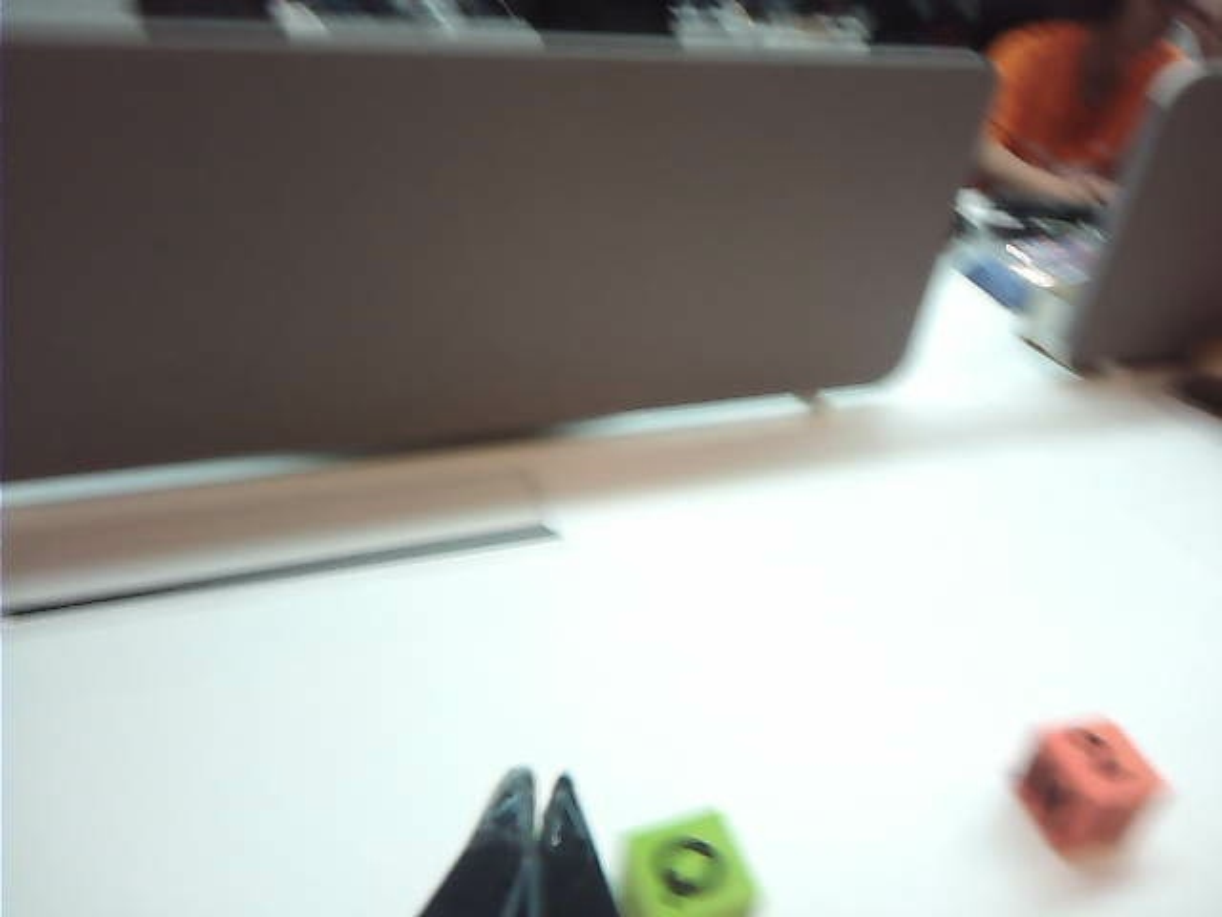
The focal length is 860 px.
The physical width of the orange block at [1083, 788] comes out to 7.0cm.
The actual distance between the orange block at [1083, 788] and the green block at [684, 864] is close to 22.4cm.
